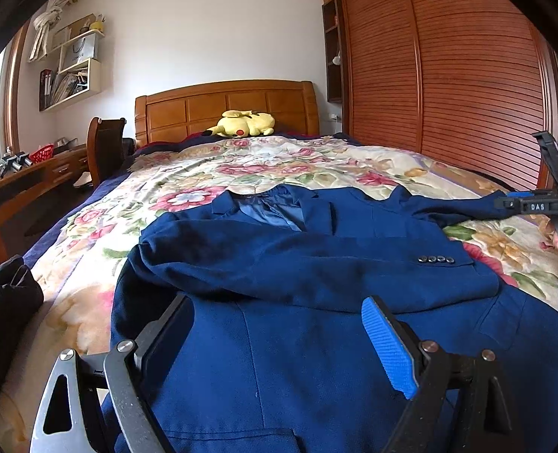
What is the distance between the camera and the headboard at (x=226, y=104)? In centimeters, please. No need to be exact. Just the number. Answer: 152
At which pixel can you see the blue jacket, and how far away, in centimeters? Answer: (x=302, y=286), 22 centimeters
Find a yellow plush toy and give the pixel. Answer: (x=246, y=125)
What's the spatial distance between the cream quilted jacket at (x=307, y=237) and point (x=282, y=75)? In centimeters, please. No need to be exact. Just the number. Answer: not in the image
So how far away from us is point (x=154, y=406) in this picture? In centimeters, please. No need to be exact. Just the number. Answer: 11
